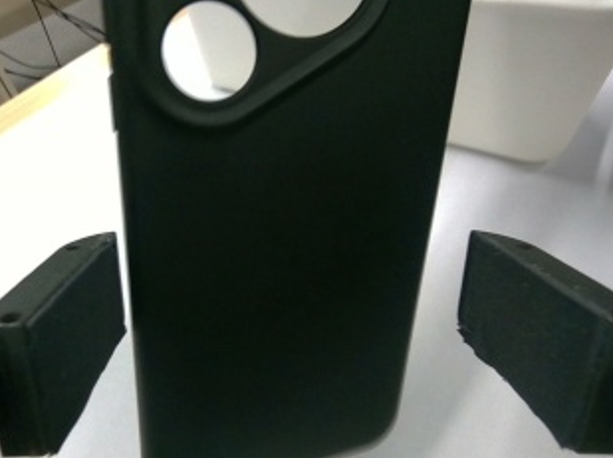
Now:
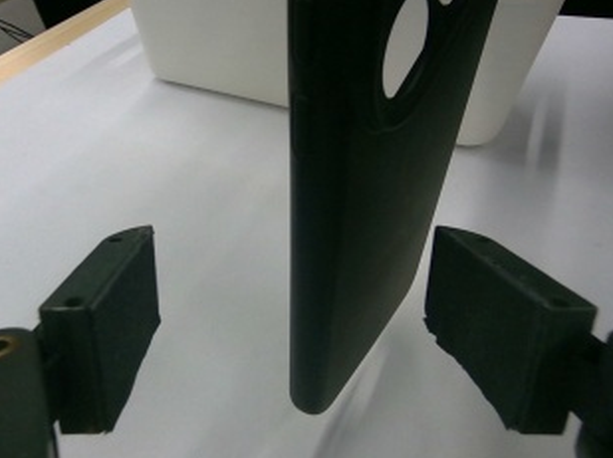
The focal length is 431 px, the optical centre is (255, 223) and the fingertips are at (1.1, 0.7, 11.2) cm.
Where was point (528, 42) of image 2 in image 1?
[600, 56]
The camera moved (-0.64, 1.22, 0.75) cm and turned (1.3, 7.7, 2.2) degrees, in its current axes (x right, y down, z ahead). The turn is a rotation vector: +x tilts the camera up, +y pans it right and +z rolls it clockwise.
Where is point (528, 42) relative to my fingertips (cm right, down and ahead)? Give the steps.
Match in image 1: (600, 56)
Lens distortion: small
Corrected for the turn = (600, 56) rotated by (-1.3, -7.7, -2.2) degrees = (506, 71)
Parallax in y = 71 - 42 = 29 px
Pixels from centre = 71 - 223 = -152 px
Depth = (focal length * move down - pixels from centre * move ahead) / parallax = (431 * 1.22 - (-152) * 0.75) / 29 = (525.82 - (-114)) / 29 = 639.82 / 29 = 22.1 cm
Right of the camera: about 14.2 cm
Down from the camera: about -9.4 cm
From the fingertips = (right, down, depth) - fingertips = (14.2, -9.4, 22.1) - (1.1, 0.7, 11.2) = (13.1, -10.1, 10.9) cm
Is that point where the fingertips would close? no
